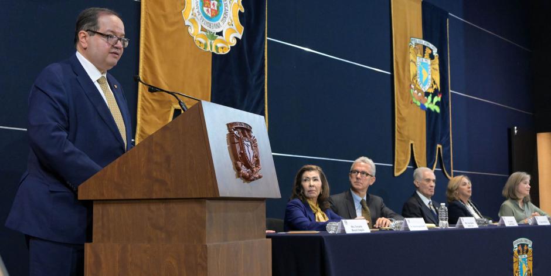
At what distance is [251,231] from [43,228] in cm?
66

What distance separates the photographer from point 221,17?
473 centimetres

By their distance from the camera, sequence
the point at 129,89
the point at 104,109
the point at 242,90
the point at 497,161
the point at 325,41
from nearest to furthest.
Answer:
the point at 104,109, the point at 129,89, the point at 242,90, the point at 325,41, the point at 497,161

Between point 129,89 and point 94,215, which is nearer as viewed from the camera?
point 94,215

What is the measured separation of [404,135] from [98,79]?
4.92 meters

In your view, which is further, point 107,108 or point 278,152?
point 278,152

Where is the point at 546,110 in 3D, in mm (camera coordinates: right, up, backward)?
(4130, 424, -9383)

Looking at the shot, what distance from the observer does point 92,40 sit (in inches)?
86.9

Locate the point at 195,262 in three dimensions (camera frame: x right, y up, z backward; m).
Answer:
(-0.22, -0.35, -1.73)

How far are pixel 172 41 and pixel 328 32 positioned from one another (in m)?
2.06

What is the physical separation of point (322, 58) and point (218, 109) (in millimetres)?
4064

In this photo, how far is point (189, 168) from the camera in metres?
1.78

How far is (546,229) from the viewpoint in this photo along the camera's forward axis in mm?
4125

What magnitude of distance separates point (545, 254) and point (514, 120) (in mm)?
5390

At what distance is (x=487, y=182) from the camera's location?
8.25 metres

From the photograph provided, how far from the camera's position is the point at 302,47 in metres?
5.59

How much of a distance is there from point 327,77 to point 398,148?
132 centimetres

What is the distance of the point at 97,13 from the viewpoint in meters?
2.22

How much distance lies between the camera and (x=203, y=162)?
1764 mm

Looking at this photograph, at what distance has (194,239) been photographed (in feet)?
5.75

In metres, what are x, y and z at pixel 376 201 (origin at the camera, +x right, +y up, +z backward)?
(0.77, -0.49, -4.75)

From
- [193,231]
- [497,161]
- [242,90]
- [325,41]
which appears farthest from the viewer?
[497,161]

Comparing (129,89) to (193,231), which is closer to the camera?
(193,231)
